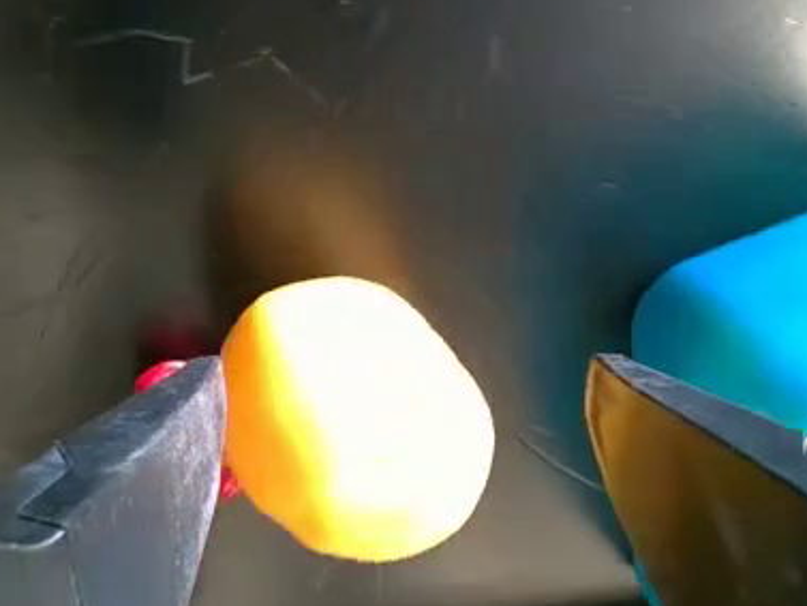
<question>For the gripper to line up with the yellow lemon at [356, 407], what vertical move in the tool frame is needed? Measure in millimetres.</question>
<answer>down: 16 millimeters</answer>
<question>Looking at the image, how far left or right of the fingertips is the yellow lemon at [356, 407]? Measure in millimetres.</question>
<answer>left: 10 millimeters</answer>
